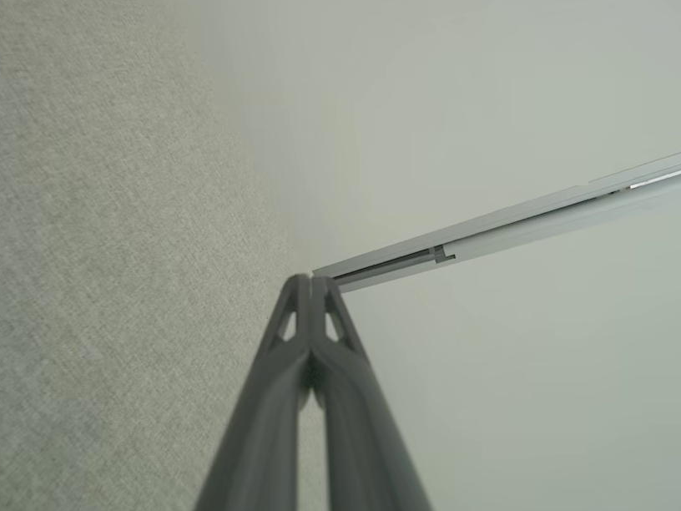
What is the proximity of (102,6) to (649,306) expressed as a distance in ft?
2.977

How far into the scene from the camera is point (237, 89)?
2.110 ft

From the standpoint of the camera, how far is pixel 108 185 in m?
0.198

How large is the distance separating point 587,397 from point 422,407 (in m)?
0.337

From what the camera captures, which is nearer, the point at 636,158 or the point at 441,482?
the point at 636,158

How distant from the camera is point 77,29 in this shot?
0.712 ft

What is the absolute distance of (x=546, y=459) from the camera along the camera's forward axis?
3.134ft

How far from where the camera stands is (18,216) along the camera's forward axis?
151 millimetres

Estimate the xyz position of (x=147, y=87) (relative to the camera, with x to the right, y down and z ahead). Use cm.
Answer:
(-12.6, -11.0, 26.1)

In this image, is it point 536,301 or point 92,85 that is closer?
point 92,85

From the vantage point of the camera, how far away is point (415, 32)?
0.587 m

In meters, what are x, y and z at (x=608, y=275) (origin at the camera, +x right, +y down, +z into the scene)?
(0.473, 0.036, 0.741)

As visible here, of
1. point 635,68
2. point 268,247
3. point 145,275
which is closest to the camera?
point 145,275

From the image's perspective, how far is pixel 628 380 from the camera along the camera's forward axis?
0.834m

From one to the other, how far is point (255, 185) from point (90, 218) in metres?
0.200

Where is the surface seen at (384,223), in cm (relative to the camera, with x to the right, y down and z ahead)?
(7.7, -5.7, 73.1)

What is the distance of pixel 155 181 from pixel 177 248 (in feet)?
0.135

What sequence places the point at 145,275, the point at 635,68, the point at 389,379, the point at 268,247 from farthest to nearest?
the point at 389,379
the point at 635,68
the point at 268,247
the point at 145,275

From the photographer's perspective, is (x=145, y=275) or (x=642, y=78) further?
(x=642, y=78)

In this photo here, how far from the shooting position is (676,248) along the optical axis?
706 millimetres

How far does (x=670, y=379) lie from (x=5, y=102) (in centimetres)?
107.8

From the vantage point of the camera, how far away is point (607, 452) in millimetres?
928

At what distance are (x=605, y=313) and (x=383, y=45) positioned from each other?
24.35 inches
